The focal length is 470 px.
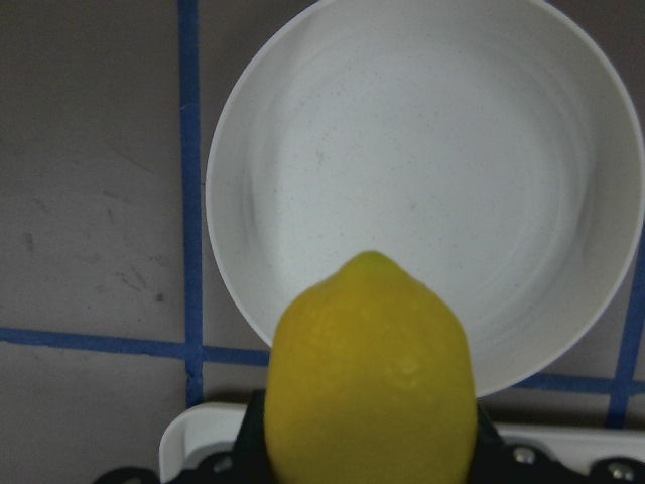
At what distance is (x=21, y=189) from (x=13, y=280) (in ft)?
0.178

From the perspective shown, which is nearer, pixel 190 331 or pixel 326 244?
pixel 326 244

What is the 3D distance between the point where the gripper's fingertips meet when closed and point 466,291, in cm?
11.0

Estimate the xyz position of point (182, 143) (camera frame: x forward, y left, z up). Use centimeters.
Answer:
(24.3, 7.3, 5.1)

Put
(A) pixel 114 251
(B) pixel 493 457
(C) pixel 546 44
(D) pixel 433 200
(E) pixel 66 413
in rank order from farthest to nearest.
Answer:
(E) pixel 66 413 → (A) pixel 114 251 → (D) pixel 433 200 → (C) pixel 546 44 → (B) pixel 493 457

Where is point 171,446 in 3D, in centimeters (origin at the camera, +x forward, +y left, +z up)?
(27.4, 9.0, -12.0)

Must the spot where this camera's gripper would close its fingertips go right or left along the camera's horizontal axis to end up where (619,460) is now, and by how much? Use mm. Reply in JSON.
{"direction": "right", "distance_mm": 53}

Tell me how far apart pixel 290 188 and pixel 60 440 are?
216mm

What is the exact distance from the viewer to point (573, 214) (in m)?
0.229

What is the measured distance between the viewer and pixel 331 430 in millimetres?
115

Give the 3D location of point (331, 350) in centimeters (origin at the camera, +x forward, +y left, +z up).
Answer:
(11.8, -0.2, -2.7)

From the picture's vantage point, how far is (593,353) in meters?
0.250

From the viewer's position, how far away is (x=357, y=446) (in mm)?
114

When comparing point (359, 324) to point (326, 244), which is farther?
point (326, 244)

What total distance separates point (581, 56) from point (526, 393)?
0.568 feet

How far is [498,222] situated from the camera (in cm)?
23.6

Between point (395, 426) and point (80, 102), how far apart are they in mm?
226

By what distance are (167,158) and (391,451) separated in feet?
0.621

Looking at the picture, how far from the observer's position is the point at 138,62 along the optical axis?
0.235 m

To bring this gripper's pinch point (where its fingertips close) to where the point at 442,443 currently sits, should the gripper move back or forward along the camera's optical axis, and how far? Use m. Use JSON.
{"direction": "back", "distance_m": 0.043}

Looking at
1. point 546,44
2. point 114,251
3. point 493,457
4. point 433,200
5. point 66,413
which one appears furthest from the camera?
point 66,413

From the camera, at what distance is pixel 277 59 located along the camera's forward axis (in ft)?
0.682

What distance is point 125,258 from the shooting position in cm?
25.9

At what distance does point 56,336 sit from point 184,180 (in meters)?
0.123

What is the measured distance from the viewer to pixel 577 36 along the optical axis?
19.4 centimetres

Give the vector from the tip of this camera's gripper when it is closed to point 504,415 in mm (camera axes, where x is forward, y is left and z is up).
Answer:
(102, -89, -40)

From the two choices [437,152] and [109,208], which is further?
[109,208]
